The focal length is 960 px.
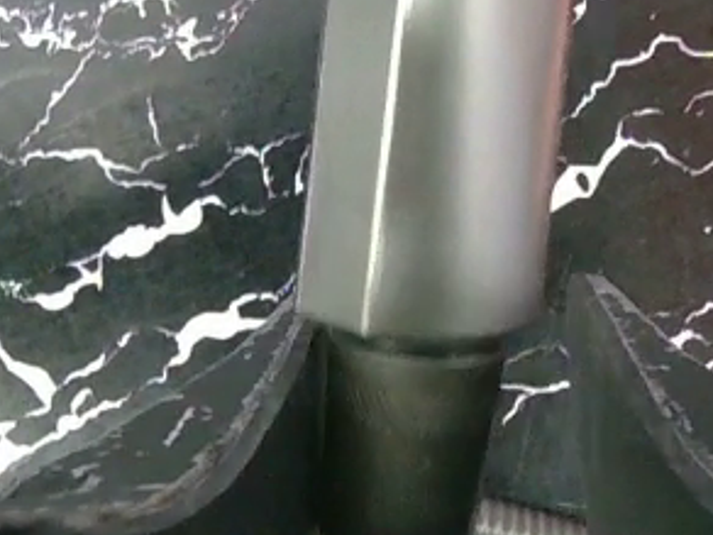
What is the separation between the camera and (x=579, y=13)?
31.0 cm

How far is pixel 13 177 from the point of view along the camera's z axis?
0.961 feet

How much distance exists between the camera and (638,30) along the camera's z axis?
0.311m

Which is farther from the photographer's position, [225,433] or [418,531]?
[418,531]

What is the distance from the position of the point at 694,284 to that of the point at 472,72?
0.219 m

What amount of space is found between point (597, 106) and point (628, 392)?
22.8 centimetres

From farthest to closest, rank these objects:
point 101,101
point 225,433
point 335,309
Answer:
point 101,101
point 335,309
point 225,433

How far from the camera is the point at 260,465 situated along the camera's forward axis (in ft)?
0.279

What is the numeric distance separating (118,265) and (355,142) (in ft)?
0.654

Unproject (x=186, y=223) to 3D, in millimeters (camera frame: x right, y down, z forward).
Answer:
(-50, -14, 293)

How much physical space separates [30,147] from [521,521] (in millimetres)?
182

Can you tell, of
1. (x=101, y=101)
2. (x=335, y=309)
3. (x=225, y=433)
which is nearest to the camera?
(x=225, y=433)

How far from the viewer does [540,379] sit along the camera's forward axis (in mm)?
289

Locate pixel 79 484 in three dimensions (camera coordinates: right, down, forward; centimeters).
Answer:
(-2.0, 1.6, 7.4)

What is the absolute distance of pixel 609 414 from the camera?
0.097 metres

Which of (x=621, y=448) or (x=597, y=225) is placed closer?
(x=621, y=448)

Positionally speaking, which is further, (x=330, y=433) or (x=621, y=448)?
(x=330, y=433)

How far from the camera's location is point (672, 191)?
0.989 ft

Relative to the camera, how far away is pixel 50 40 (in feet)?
0.986

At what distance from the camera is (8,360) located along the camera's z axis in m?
0.284

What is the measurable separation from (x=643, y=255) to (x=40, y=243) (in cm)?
18.2

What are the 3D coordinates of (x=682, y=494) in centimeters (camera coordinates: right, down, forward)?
(2.2, 1.6, 6.6)

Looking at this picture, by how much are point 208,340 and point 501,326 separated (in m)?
0.186
